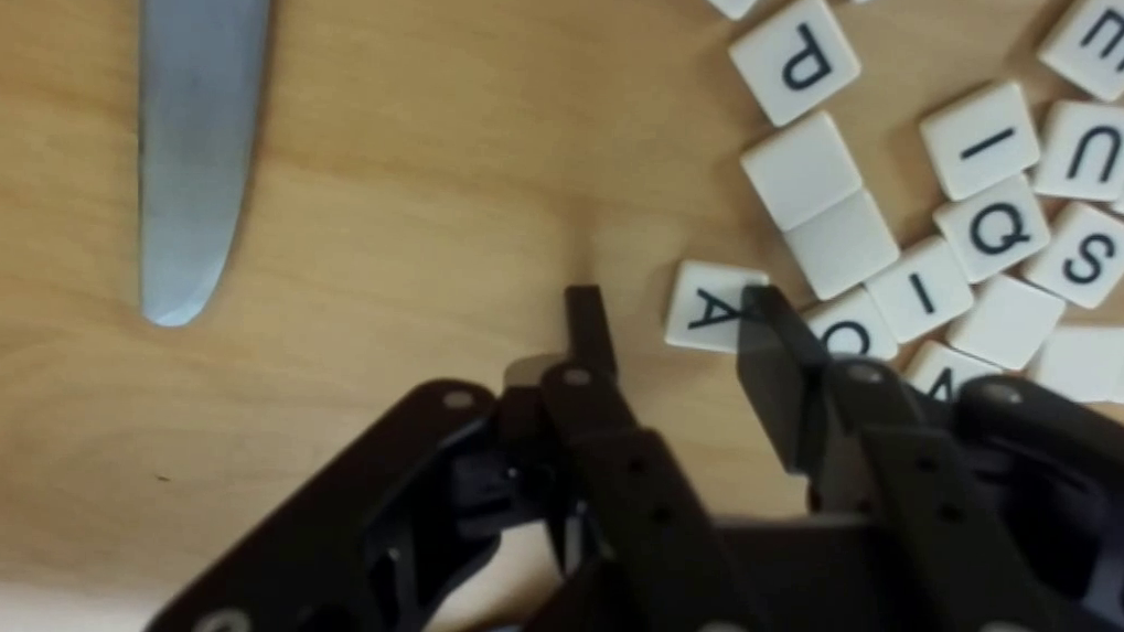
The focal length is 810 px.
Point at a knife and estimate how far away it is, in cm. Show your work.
Pixel: (201, 115)
Opposite edges: (139, 79), (264, 83)
Size in pixels = √((264 - 139)² + (83 - 79)²) = 125 px
Actual size ≈ 2.3 cm
Distance = focal length · actual size / size in pixels = 810 · 2.3 / 125 = 14.9 cm
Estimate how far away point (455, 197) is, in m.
0.162
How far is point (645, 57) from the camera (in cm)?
15.2
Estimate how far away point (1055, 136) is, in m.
0.156
